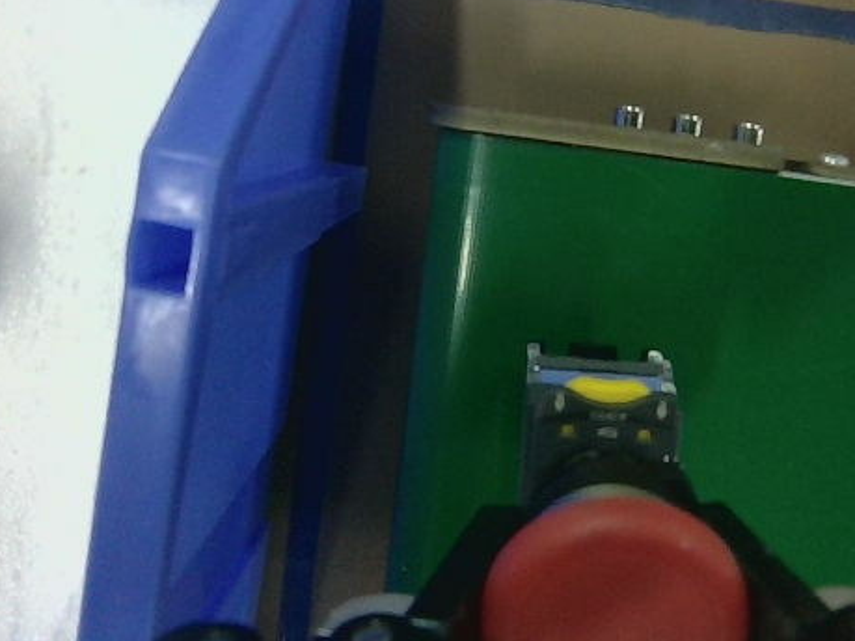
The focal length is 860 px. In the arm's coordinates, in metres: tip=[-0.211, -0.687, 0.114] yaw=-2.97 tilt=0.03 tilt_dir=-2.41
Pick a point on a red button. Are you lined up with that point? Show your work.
Red button: at (621, 591)
Going straight down, the gripper lands at: (599, 551)
Gap right in the image: about 0.000 m
Gap up in the image: about 0.012 m (measured parallel to the ground, though from here the point appears below the landing spot)
Image right, in the arm's axes = (cos(yaw), sin(yaw)) = (cos(-2.97), sin(-2.97)) = (-0.985, -0.171)
Image up, in the arm's axes = (-sin(yaw), cos(yaw)) = (0.171, -0.985)
Move = gap right * image right + gap up * image up = 0.000 * (-0.985, -0.171) + 0.012 * (0.171, -0.985) = (0.002, -0.012) m
Goal = tip + move = (-0.211, -0.687) + (0.002, -0.012) = (-0.209, -0.699) m
Distance to move = sqrt(0.002^2 + (-0.012)^2) = 0.012 m
Lined up (within 0.02 m)? 0.012 < 0.02, so yes
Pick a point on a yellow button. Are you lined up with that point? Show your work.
Yellow button: at (611, 392)
Going straight down, the gripper lands at: (599, 551)
Gap right in the image: about 0.004 m
Gap up in the image: about 0.027 m
Image right, in the arm's axes = (cos(yaw), sin(yaw)) = (cos(-2.97), sin(-2.97)) = (-0.985, -0.171)
Image up, in the arm's axes = (-sin(yaw), cos(yaw)) = (0.171, -0.985)
Move = gap right * image right + gap up * image up = 0.004 * (-0.985, -0.171) + 0.027 * (0.171, -0.985) = (0.001, -0.027) m
Goal = tip + move = (-0.211, -0.687) + (0.001, -0.027) = (-0.210, -0.714) m
Distance to move = sqrt(0.001^2 + (-0.027)^2) = 0.027 m
Lined up (within 0.02 m)? 0.027 >= 0.02, so no
